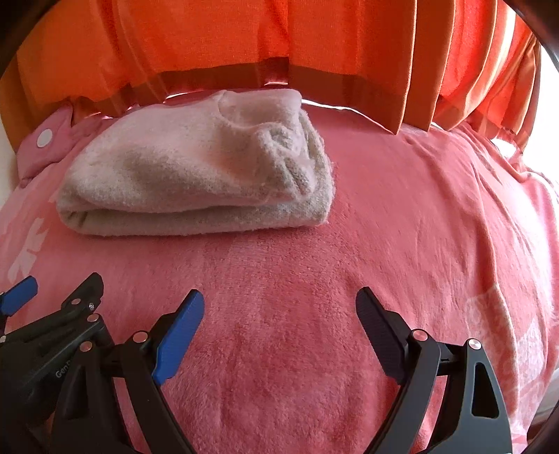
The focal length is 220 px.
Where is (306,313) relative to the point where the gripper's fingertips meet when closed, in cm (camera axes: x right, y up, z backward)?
(1.8, -1.8, -1.0)

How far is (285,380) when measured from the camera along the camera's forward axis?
0.368 feet

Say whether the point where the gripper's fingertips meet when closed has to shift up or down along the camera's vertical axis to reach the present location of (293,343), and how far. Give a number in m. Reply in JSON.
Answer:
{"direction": "down", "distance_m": 0.035}

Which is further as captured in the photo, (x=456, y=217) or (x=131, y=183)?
(x=456, y=217)

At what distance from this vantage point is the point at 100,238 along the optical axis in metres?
0.17

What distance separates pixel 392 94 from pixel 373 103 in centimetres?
4.8

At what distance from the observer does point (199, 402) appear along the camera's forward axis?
0.325ft

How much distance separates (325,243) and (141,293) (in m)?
0.15

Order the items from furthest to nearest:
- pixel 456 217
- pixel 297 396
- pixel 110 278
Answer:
pixel 456 217, pixel 110 278, pixel 297 396

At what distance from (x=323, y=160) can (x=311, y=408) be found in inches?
7.24

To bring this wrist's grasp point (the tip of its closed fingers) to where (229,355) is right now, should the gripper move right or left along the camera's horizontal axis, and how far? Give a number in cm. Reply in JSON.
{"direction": "left", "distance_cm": 3.2}

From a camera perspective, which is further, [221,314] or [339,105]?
[339,105]

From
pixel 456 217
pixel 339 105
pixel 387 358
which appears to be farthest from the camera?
pixel 339 105

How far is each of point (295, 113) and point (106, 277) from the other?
0.23 metres

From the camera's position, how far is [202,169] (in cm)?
13.0

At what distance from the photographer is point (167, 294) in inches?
5.60

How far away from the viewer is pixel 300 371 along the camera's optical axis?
0.12 metres

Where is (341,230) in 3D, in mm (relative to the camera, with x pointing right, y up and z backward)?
(56, 3, -183)

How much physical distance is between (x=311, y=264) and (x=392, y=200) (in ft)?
0.41

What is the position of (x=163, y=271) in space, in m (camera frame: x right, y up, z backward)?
(-0.091, -0.030, -0.153)

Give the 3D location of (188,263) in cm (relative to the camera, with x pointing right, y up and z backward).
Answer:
(-7.0, -2.3, -15.9)

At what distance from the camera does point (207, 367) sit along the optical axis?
0.374 ft

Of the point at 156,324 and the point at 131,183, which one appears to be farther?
the point at 131,183

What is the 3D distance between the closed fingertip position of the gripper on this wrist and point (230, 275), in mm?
45

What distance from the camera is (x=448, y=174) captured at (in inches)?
9.87

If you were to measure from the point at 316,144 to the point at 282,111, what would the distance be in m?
0.04

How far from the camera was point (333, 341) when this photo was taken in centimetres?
12.8
